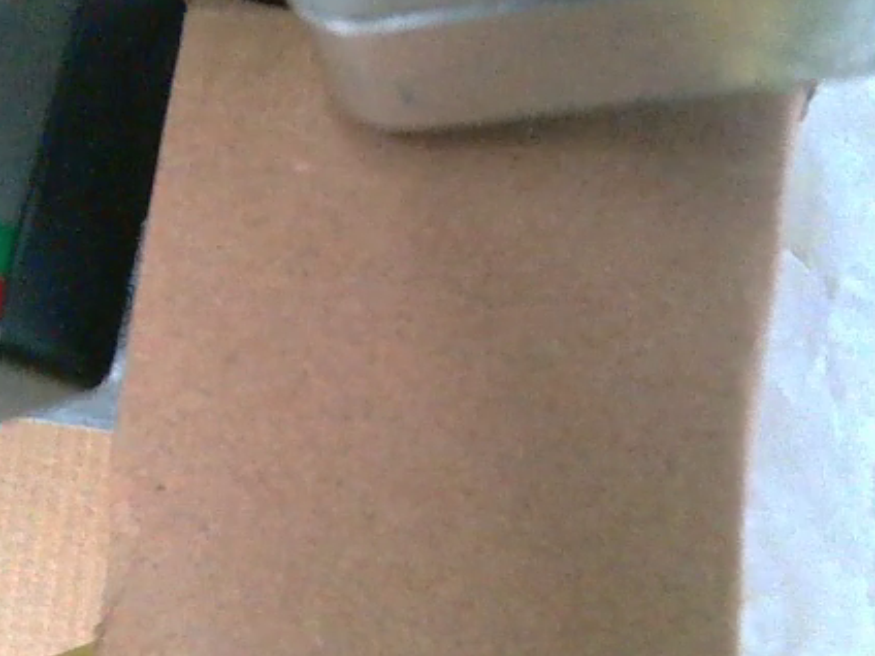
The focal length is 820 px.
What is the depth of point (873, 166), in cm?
24.9
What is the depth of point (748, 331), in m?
0.052
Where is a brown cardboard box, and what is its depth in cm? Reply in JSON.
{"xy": [432, 444], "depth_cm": 4.7}
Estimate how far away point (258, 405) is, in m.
0.047
